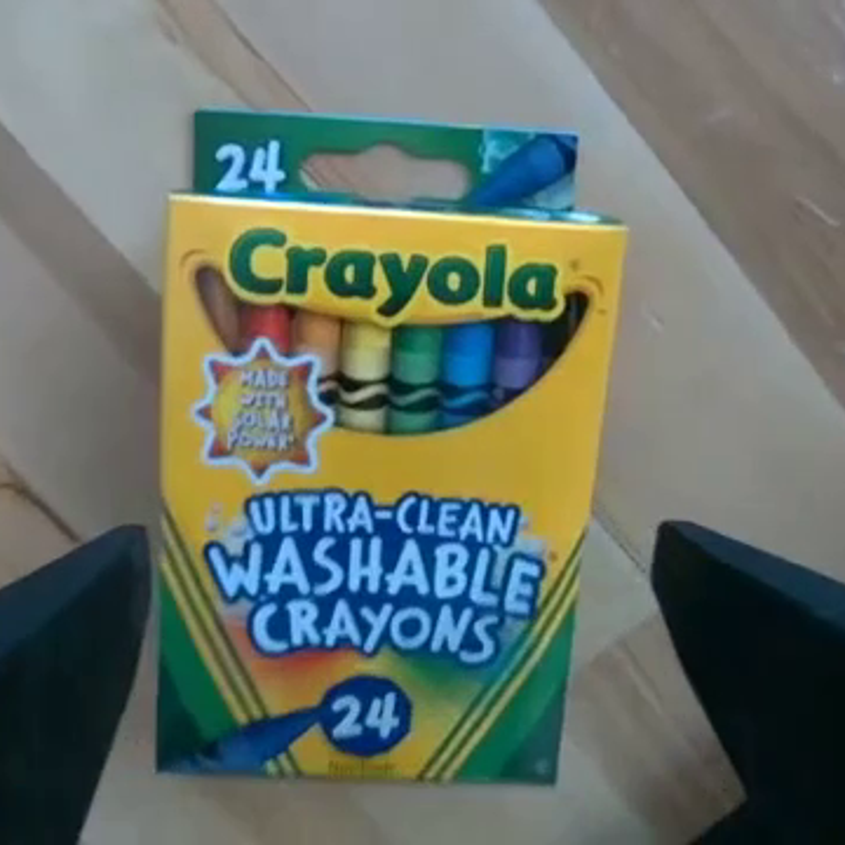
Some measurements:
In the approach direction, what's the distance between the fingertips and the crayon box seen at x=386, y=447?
0.6in
